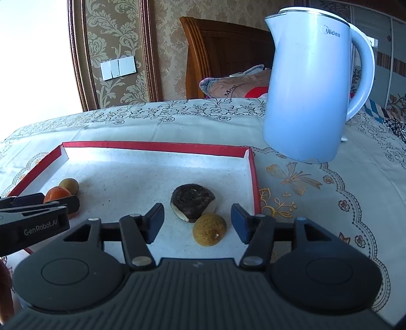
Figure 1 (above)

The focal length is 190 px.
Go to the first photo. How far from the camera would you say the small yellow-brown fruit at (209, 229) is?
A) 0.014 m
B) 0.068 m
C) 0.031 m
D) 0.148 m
D)
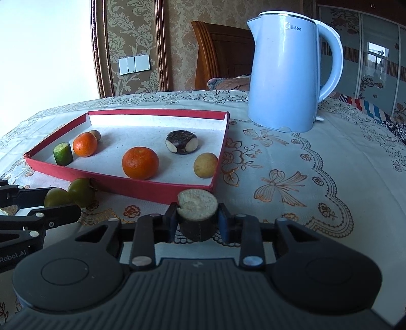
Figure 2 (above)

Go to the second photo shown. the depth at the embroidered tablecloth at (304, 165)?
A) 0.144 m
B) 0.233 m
B)
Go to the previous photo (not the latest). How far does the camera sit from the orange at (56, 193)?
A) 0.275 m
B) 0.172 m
B)
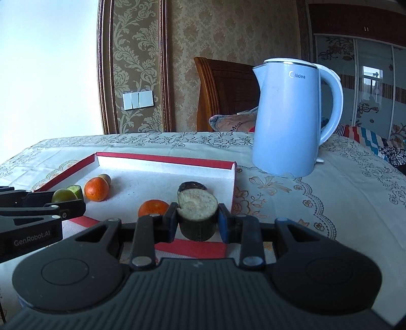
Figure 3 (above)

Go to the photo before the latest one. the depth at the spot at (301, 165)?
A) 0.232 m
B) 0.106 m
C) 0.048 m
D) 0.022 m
A)
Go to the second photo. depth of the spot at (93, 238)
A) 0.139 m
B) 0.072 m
B)
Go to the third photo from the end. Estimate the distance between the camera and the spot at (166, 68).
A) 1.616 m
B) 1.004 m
B)
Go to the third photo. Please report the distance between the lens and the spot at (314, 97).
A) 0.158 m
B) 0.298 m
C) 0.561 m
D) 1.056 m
B)
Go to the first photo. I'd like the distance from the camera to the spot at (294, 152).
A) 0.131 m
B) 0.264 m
B)
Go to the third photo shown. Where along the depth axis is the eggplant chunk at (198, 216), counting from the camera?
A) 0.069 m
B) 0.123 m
B)
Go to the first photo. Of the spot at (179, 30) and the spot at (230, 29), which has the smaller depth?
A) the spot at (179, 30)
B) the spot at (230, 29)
A)
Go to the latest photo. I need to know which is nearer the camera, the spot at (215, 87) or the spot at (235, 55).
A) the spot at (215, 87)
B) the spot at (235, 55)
A)
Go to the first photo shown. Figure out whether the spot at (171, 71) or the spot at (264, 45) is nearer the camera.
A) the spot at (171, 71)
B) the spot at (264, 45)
A)
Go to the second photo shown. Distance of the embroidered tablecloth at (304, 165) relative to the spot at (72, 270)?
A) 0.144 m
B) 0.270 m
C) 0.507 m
B)
